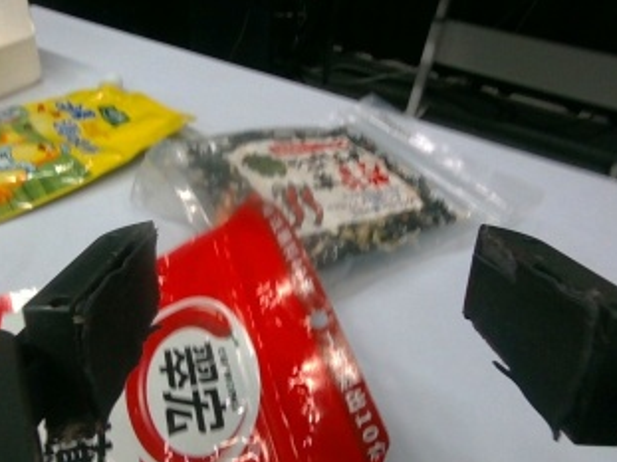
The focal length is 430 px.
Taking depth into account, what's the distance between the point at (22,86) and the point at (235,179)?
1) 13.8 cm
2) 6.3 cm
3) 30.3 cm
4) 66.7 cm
3

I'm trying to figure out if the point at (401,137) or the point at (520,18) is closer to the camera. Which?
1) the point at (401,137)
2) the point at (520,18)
1

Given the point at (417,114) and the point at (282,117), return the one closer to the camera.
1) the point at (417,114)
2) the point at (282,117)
2

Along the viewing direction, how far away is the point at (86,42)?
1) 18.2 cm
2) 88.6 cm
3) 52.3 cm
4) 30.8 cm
3

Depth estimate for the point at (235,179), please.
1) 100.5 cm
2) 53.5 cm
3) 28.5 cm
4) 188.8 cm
3

